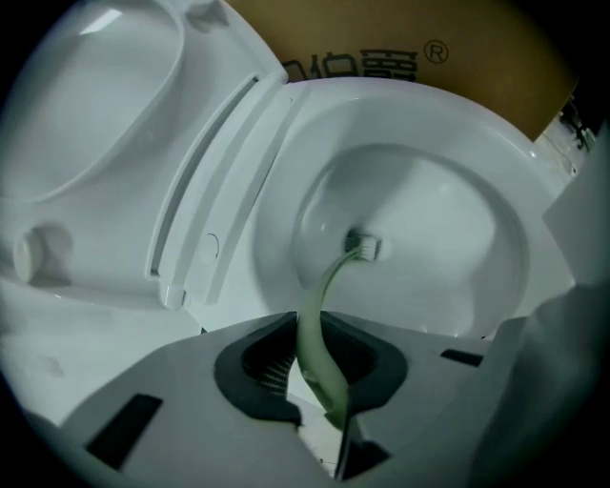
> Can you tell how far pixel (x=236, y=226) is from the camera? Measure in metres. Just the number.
0.138
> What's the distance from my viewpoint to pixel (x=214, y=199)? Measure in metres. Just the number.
0.139
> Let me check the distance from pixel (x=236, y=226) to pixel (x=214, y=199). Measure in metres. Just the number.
0.042
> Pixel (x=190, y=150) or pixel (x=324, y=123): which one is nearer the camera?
pixel (x=190, y=150)
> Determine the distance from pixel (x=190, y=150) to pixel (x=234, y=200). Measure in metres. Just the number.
0.088
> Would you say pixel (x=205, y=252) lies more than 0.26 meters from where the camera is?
No.
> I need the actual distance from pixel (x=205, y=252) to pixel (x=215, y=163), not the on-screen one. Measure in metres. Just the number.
0.100
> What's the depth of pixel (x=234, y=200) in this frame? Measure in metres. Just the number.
0.138
